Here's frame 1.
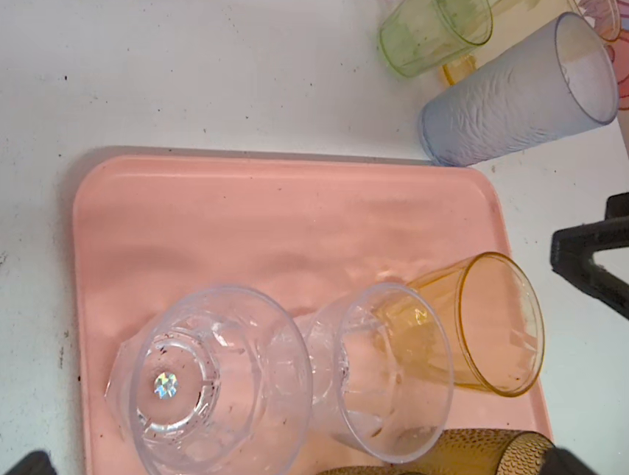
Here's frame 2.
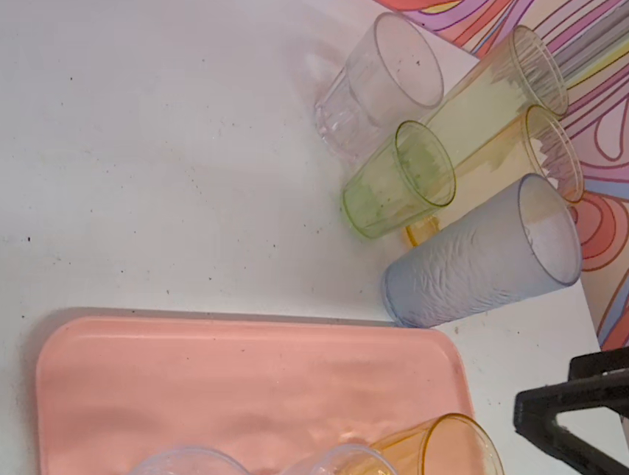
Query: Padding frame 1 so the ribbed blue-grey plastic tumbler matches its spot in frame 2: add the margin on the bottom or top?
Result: top
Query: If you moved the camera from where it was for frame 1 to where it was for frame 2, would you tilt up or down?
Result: up
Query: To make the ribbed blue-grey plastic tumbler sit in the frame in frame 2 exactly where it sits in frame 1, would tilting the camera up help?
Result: no
